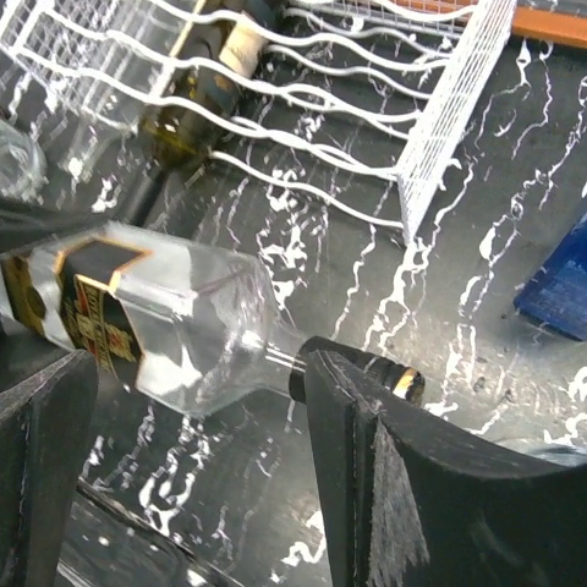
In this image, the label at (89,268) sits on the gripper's left.
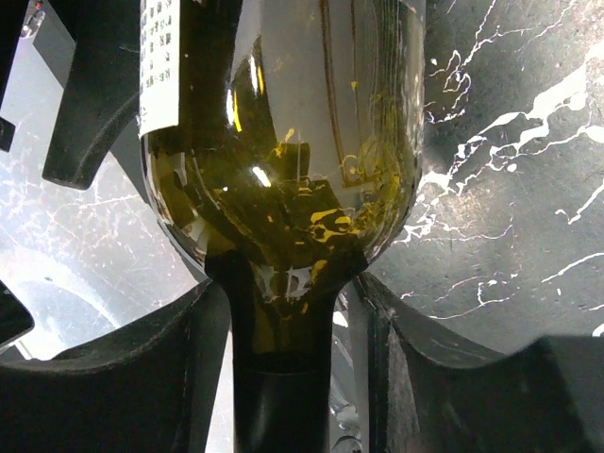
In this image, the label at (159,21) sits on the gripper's left.
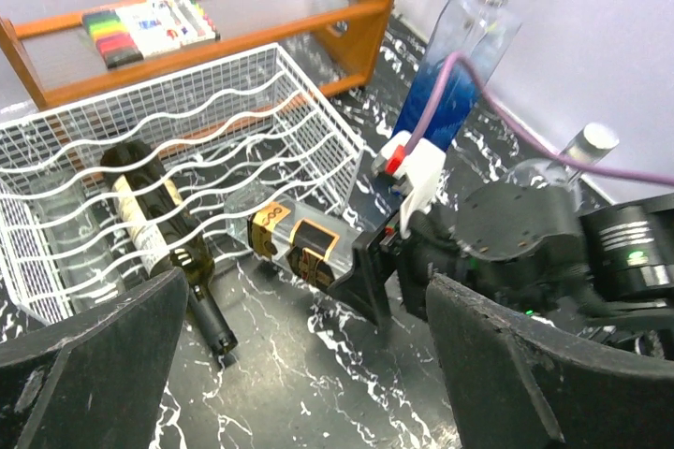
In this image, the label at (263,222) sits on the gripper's left.
